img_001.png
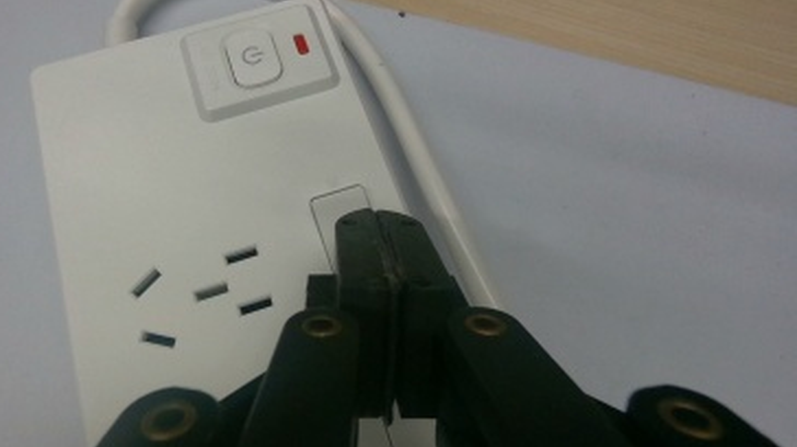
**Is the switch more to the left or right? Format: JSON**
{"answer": "left"}

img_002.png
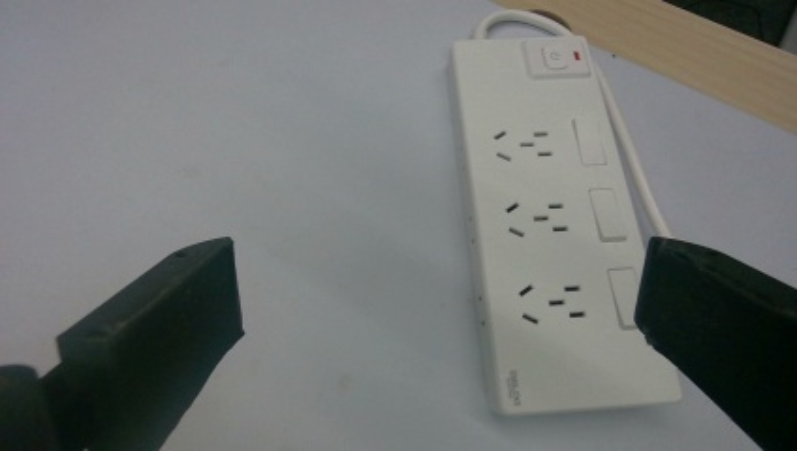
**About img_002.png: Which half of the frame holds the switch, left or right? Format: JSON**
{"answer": "right"}

